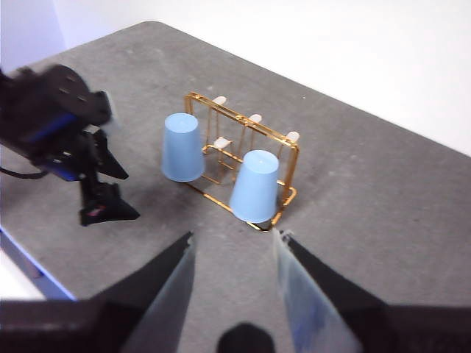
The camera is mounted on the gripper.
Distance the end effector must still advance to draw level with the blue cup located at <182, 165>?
0.417 m
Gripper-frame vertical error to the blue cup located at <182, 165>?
0.117 m down
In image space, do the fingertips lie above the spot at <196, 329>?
yes
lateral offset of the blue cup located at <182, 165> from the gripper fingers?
0.100 m to the left
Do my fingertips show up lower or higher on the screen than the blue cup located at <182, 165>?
lower
